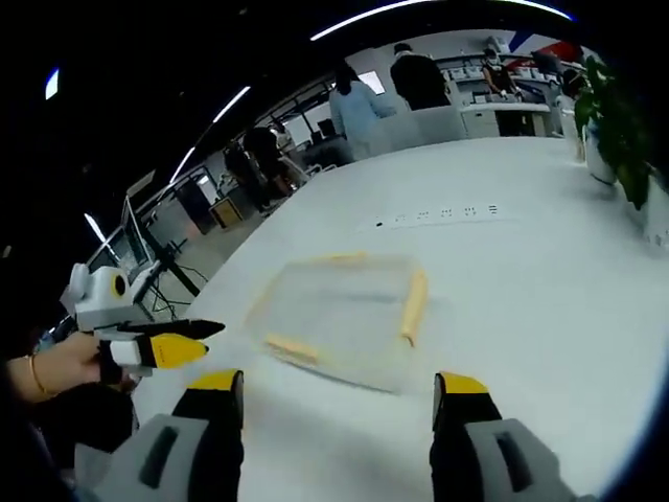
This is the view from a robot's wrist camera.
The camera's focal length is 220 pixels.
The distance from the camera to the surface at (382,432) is 144 mm.
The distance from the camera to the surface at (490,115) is 1496 mm.
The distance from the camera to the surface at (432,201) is 390 mm.
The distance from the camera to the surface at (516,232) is 232 mm.
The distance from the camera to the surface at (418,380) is 169 mm.
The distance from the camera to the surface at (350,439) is 148 mm.
